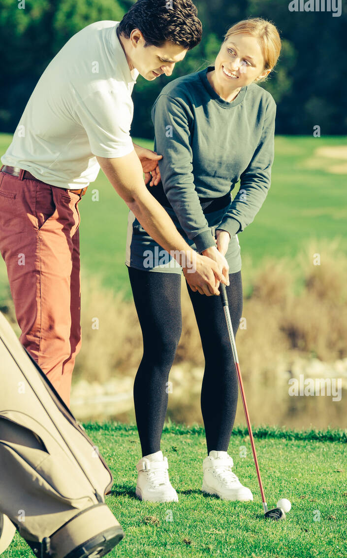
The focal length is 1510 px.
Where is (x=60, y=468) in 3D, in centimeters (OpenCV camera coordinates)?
(-31, 52, 415)

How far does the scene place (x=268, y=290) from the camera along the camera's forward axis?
16.9m

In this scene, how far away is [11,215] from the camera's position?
5.53 m

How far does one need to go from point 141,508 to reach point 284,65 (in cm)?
3860

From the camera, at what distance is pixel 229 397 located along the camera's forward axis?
622 cm

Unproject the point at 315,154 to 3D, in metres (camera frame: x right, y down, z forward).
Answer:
(3.86, -3.38, 41.14)

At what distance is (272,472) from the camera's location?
7046 millimetres

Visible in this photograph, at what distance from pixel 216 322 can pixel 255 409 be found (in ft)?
22.5

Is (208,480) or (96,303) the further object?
(96,303)

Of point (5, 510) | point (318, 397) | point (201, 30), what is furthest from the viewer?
point (318, 397)

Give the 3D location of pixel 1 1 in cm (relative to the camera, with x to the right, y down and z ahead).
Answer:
(-528, -849, 4632)

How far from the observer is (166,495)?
587 centimetres

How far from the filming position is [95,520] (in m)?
4.11

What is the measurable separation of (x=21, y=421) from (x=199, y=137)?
6.61 ft

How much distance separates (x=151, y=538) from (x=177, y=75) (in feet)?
112

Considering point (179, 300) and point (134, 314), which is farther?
point (134, 314)

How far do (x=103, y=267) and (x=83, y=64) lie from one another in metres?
18.1

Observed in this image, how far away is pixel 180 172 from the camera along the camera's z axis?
5.74 m

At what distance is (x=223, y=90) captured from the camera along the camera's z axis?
19.4 feet

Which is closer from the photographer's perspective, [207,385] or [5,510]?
[5,510]

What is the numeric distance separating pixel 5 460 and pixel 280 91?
130 feet

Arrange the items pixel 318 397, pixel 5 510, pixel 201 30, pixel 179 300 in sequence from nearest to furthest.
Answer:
pixel 5 510 < pixel 201 30 < pixel 179 300 < pixel 318 397

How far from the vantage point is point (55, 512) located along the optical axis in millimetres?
4080
